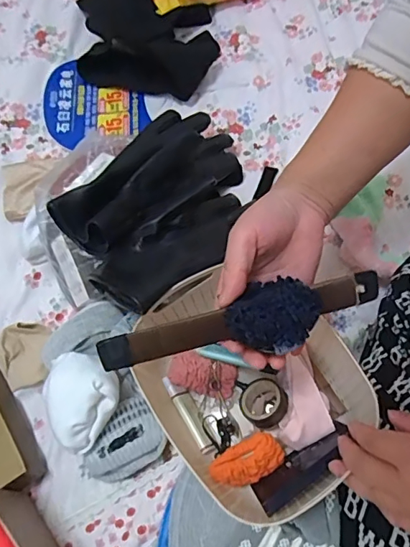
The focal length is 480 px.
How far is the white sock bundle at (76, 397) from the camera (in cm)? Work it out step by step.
Edge pixels: (80, 353), (80, 455)
True size ≈ 9.5 cm
Apparent size = 455 − 353 = 102 px
Depth = focal length × true size ÷ apparent size = 480 × 9.5 ÷ 102 = 44.7 cm
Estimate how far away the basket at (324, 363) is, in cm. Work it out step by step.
Edge pixels: (220, 266), (220, 505)
True size ≈ 21.8 cm
Apparent size = 505 − 266 = 239 px
Depth = focal length × true size ÷ apparent size = 480 × 21.8 ÷ 239 = 43.8 cm
